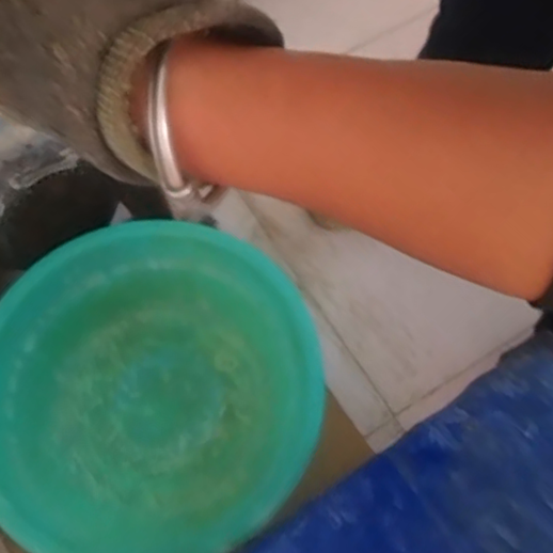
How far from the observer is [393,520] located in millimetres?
516

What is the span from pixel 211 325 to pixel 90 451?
24.5cm

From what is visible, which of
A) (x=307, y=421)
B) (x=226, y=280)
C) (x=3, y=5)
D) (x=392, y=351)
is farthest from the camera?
(x=392, y=351)

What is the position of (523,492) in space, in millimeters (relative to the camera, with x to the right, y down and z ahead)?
(185, 161, 518)

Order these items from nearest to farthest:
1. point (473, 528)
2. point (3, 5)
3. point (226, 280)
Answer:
point (3, 5)
point (473, 528)
point (226, 280)

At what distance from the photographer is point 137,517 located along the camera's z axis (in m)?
0.911

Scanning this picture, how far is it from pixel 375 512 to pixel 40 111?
1.331 ft

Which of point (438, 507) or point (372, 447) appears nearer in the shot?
point (438, 507)

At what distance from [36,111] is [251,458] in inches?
30.79

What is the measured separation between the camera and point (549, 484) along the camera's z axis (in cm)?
52.3

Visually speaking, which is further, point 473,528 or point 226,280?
point 226,280

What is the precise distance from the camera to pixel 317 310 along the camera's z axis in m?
1.069

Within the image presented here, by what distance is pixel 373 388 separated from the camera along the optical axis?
1.036 meters

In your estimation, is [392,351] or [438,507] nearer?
[438,507]

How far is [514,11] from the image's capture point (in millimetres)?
632

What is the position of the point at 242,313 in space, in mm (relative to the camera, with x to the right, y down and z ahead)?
(-51, 55, 1024)

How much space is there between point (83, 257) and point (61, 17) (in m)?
0.744

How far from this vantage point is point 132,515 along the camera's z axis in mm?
914

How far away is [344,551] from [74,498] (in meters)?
0.531

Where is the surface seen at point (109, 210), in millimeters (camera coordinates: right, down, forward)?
(-235, -93, 951)

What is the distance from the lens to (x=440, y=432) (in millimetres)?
537

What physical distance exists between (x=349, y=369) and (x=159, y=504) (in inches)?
13.22

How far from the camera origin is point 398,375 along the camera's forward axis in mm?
1040
